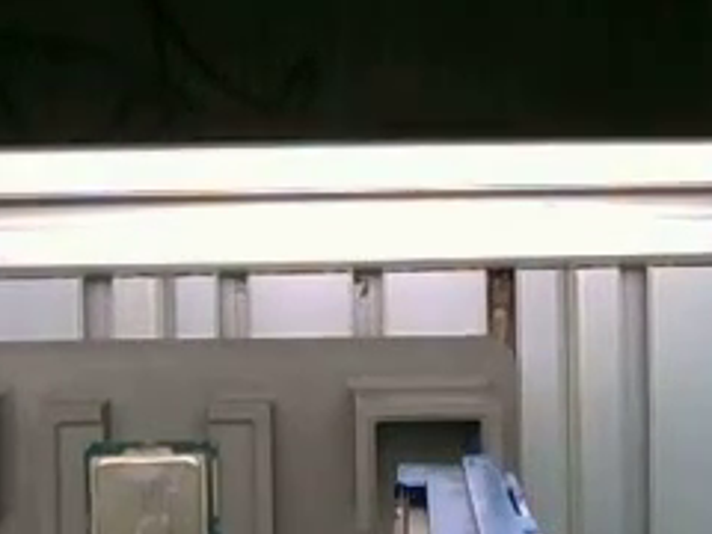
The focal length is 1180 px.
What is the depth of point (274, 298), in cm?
34.8
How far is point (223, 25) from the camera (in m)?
1.168
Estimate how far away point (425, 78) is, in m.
1.177
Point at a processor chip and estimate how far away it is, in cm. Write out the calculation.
Pixel: (152, 490)
Edges: (90, 508), (215, 508)
Size in pixels = 215 - 90 = 125 px
True size ≈ 3.5 cm
Distance = focal length · true size / size in pixels = 1180 · 3.5 / 125 = 33.0 cm
